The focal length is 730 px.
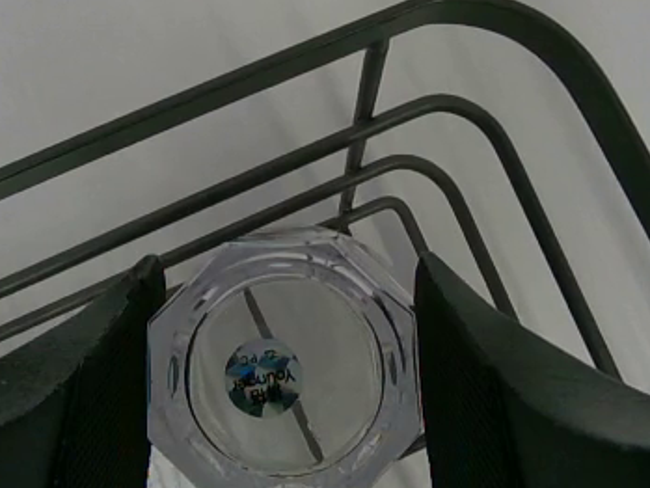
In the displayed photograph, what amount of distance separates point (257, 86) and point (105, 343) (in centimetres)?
4.3

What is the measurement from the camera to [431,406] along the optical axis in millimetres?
133

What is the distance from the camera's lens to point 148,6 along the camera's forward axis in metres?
0.219

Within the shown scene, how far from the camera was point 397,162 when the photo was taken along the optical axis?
168 millimetres

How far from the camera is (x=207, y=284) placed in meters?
0.129

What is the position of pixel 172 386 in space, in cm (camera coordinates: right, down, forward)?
(-2.6, 2.4, 12.8)

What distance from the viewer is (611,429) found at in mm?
67

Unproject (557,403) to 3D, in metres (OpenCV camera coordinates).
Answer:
(0.024, 0.016, 0.079)

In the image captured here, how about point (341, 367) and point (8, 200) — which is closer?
point (341, 367)

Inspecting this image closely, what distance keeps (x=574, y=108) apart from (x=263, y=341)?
138 millimetres

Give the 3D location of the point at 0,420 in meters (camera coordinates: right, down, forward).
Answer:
(-0.032, 0.017, 0.071)

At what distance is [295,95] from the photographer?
0.717 ft

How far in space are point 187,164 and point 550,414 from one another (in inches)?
6.30

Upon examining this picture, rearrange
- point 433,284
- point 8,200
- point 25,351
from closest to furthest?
point 25,351 < point 433,284 < point 8,200

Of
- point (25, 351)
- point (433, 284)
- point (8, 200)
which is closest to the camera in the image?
point (25, 351)

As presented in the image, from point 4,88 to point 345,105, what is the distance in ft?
0.341

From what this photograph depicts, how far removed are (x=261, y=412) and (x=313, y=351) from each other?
14 millimetres

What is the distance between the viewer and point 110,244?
0.138m

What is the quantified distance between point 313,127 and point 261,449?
0.373ft

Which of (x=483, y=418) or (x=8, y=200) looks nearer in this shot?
(x=483, y=418)

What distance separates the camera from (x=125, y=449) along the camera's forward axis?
0.113 metres

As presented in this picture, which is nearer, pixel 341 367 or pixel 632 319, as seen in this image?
pixel 341 367

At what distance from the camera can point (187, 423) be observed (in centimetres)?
12.8
